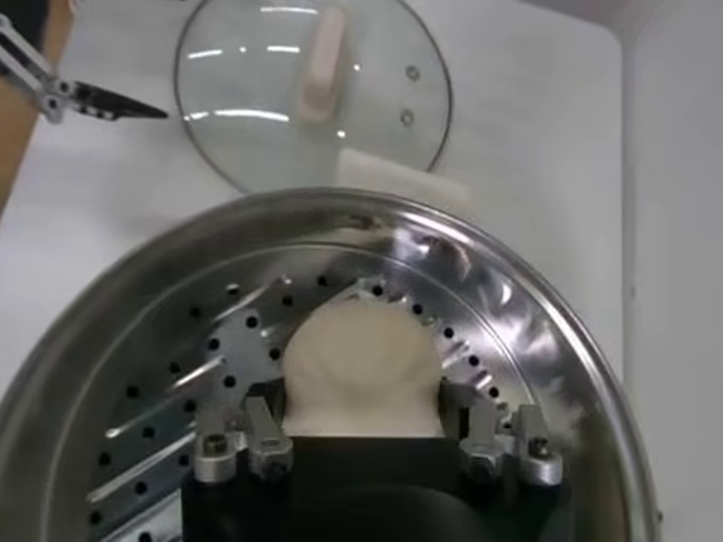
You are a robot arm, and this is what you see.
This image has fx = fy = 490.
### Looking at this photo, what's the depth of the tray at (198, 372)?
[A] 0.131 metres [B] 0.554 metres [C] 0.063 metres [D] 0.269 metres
D

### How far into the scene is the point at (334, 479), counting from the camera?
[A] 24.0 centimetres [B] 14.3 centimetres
B

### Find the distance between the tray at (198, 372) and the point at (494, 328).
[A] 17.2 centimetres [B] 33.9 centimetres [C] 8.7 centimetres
A

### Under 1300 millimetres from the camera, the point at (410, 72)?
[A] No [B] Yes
B

